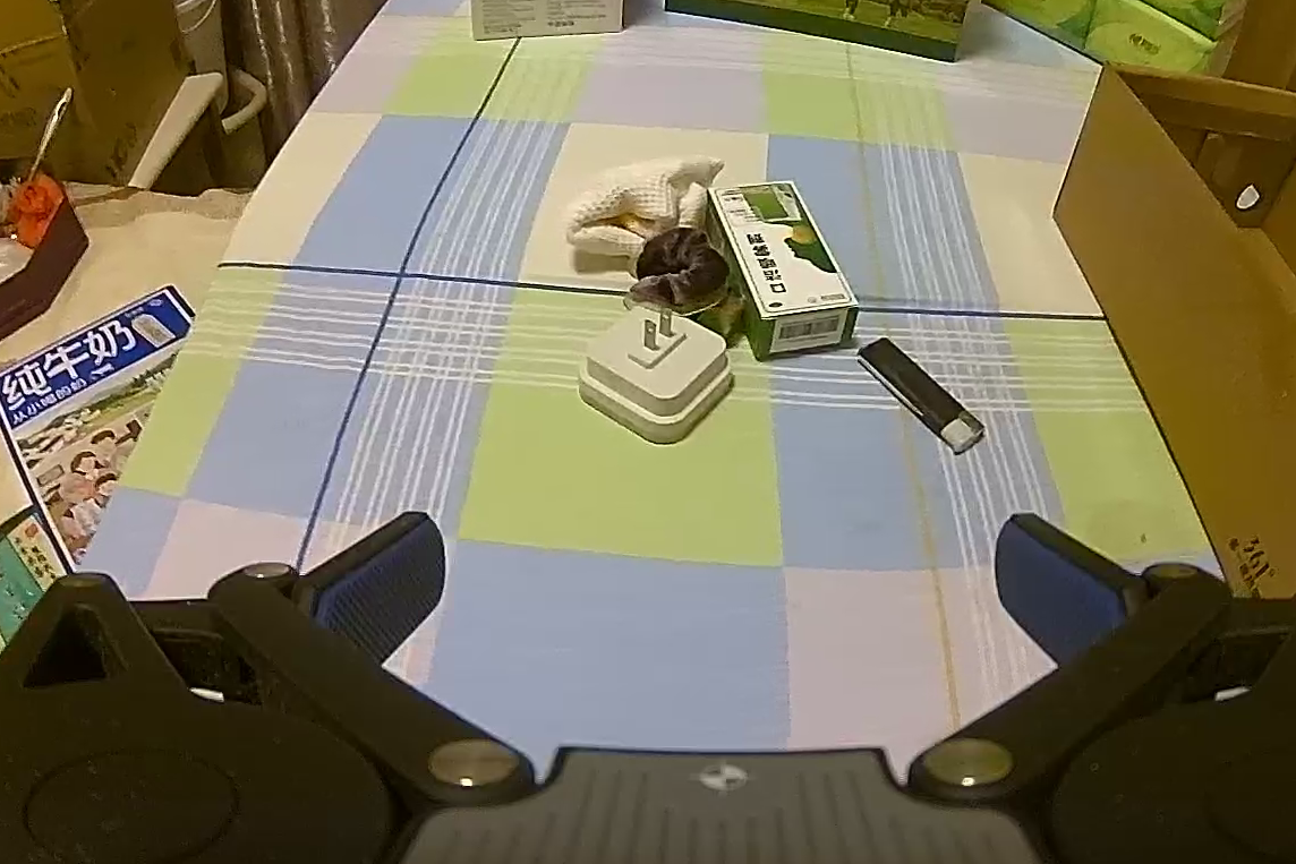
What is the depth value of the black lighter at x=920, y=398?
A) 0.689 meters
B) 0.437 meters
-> B)
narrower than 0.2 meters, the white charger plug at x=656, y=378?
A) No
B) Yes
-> B)
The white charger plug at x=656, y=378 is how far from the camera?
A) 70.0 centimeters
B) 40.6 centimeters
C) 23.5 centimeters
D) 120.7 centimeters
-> B)
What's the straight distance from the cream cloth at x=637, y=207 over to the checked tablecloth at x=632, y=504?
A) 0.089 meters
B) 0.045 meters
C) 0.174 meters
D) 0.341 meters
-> C)
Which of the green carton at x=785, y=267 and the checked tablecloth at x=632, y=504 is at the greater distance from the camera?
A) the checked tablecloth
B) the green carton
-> B)
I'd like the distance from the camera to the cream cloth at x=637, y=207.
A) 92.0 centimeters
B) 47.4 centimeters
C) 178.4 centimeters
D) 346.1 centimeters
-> B)
